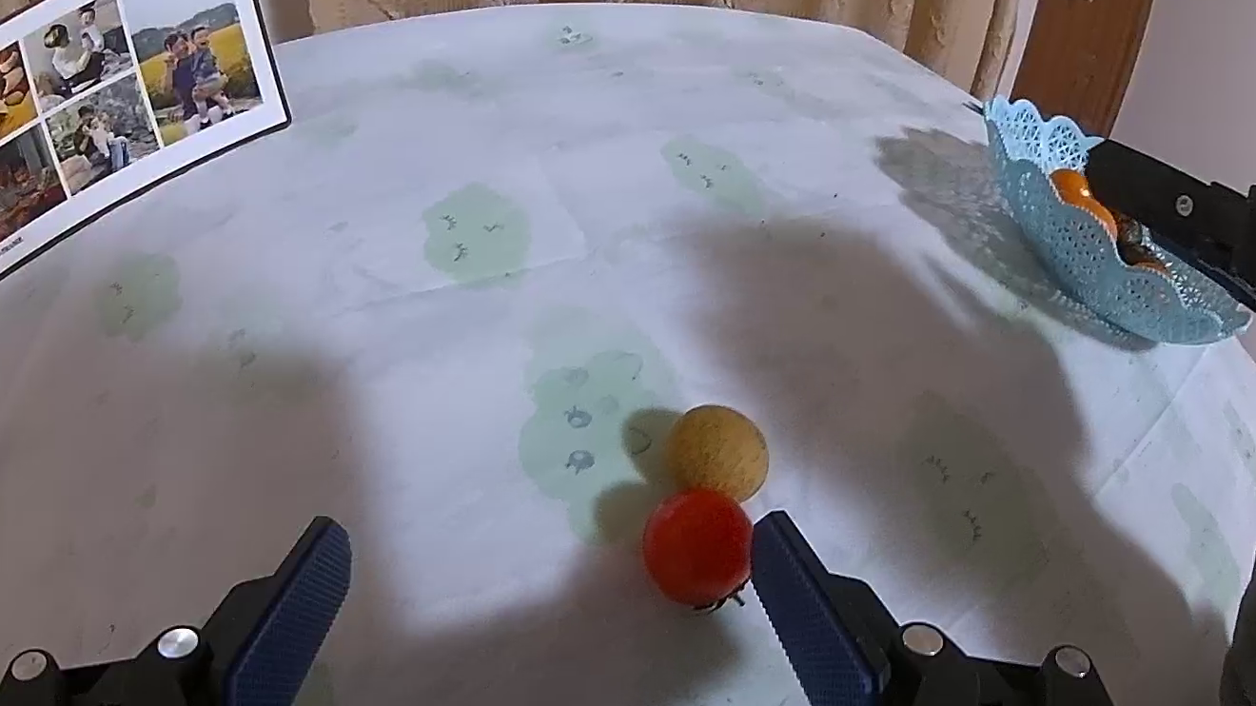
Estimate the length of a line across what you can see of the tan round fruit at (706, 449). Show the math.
Actual size ≈ 2.7 cm
Edge pixels: (667, 440), (769, 463)
Size in the image = √((769 - 667)² + (463 - 440)²) = 105 px
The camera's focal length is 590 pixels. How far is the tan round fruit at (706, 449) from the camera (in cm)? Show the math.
Distance from the camera = focal length × actual size / size in the image = 590 × 2.7 / 105 = 15.2 cm
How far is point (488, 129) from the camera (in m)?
0.30
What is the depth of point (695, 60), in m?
0.38
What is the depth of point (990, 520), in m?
0.14
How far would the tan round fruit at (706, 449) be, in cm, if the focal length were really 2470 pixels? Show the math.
Distance from the camera = focal length × actual size / size in the image = 2470 × 2.7 / 105 = 63.5 cm
